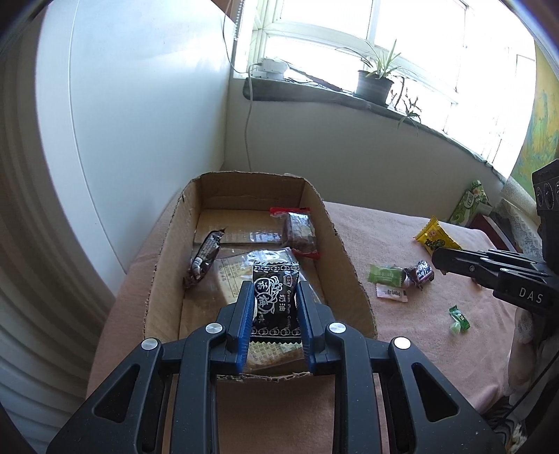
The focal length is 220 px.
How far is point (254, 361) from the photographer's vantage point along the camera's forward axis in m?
0.14

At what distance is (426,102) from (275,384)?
192.3 centimetres

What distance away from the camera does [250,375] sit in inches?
4.23

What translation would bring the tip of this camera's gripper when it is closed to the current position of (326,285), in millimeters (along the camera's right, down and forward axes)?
(58, 25, 99)

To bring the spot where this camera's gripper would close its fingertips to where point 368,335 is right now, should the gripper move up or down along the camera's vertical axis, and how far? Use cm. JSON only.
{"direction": "down", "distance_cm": 4.7}

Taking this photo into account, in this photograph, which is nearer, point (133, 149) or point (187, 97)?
point (133, 149)

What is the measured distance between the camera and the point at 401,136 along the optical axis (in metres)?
0.66

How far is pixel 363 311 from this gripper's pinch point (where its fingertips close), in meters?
0.09

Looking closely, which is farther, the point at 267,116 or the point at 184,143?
the point at 267,116

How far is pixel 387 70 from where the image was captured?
0.55 m

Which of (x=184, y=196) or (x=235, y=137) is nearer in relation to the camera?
(x=184, y=196)

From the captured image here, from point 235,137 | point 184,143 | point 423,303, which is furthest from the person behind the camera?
point 235,137

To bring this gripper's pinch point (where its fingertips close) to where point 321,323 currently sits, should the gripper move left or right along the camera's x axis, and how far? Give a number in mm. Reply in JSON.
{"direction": "right", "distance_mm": 20}

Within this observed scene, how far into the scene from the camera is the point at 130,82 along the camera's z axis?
151mm

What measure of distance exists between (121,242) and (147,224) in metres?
0.07

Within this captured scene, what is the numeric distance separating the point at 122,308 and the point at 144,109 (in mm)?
238

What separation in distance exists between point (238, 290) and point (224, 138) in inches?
25.40

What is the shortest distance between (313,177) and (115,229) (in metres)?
0.70

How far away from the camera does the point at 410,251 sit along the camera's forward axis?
31.8cm

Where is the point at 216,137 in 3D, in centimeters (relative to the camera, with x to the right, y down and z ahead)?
(-17.9, -28.6, 58.6)

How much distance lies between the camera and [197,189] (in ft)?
0.95

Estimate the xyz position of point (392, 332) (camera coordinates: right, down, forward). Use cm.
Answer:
(13.6, 11.7, 20.0)

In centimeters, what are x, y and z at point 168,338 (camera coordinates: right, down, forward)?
(-8.9, 8.9, 14.6)

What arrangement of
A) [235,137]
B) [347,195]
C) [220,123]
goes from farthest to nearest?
[347,195] → [235,137] → [220,123]

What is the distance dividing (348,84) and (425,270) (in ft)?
4.54

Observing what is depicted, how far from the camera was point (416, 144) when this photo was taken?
2.206 ft

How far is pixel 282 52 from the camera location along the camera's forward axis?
1.02 metres
